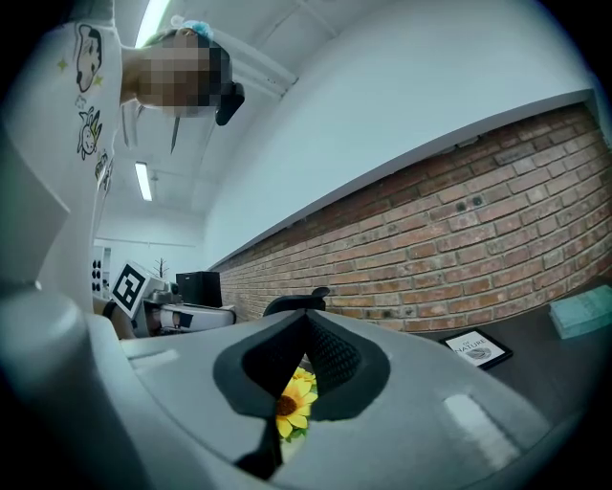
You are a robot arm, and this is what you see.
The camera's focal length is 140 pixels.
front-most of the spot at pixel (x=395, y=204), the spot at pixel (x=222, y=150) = The spot at pixel (x=395, y=204).
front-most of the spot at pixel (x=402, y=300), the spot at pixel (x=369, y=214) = The spot at pixel (x=402, y=300).
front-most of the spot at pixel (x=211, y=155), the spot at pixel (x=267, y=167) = The spot at pixel (x=267, y=167).
